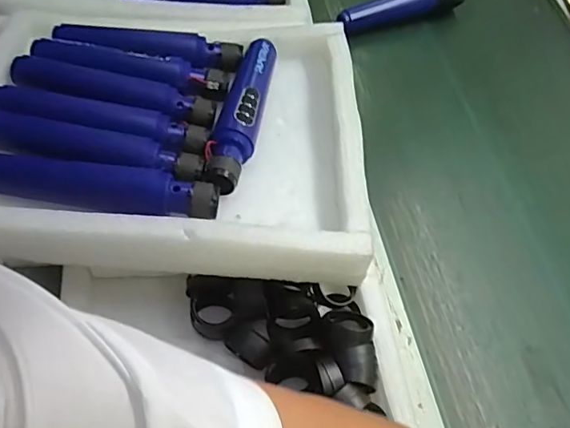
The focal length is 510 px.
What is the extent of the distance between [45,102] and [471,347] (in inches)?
18.04

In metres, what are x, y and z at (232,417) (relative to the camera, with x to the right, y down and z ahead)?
(-0.025, 0.097, 0.237)

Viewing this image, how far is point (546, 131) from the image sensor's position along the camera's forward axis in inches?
28.00

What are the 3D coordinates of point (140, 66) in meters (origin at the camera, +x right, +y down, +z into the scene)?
(-0.136, -0.136, 0.485)

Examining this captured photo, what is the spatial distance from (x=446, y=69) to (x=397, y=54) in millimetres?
72

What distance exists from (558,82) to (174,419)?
0.718m

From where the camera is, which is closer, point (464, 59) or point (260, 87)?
point (260, 87)

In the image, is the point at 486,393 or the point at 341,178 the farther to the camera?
the point at 486,393

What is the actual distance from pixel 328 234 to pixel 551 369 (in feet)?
0.940

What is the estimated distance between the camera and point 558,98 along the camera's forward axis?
28.73 inches

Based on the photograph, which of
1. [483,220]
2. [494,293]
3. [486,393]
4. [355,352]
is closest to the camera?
[355,352]

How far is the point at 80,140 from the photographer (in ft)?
1.387

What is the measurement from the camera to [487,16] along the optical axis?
788 mm

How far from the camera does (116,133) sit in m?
0.432

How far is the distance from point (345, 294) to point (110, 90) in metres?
0.285

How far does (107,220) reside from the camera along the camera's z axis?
37.5cm

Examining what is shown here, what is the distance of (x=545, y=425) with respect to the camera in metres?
0.476

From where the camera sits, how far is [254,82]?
491mm

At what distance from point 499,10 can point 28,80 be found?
65.3 cm

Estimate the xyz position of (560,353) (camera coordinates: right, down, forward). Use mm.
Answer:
(270, 138, 520)

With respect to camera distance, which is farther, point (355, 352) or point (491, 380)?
point (491, 380)

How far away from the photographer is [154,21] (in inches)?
22.40

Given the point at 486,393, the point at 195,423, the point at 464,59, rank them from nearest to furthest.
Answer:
the point at 195,423
the point at 486,393
the point at 464,59
